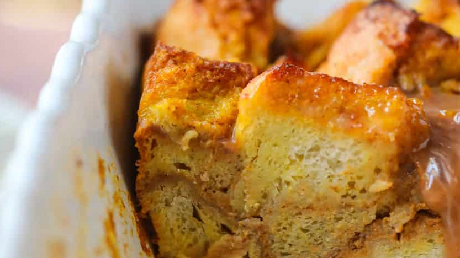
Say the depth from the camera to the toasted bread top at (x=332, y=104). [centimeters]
31.4
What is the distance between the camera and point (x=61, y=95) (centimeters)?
29.0
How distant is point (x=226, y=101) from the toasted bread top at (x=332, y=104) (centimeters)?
2.1
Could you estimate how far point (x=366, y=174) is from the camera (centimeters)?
31.7
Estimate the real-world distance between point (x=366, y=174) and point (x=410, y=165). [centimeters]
0.8
